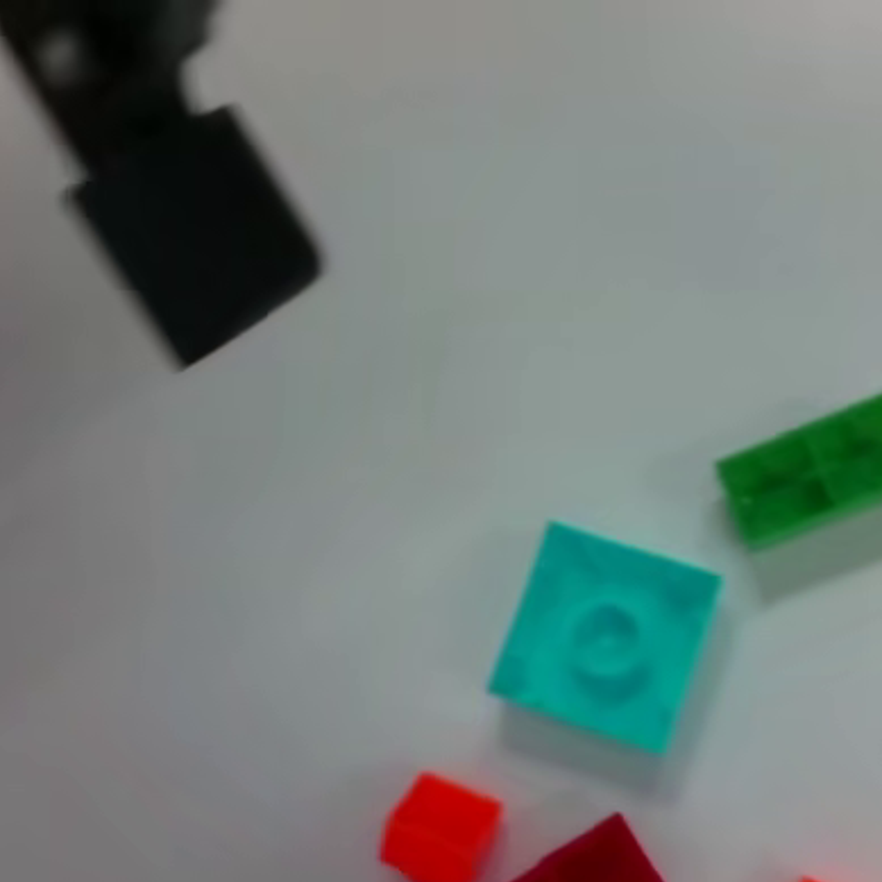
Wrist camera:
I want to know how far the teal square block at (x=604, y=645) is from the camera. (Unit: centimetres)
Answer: Its depth is about 23.8 centimetres.
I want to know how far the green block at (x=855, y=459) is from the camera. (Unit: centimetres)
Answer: Its depth is about 23.1 centimetres.
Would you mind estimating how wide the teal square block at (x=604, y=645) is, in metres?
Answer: Maybe 0.030 metres.
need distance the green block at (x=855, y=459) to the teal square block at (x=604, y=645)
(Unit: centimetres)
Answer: Best guess: 5.2 centimetres.
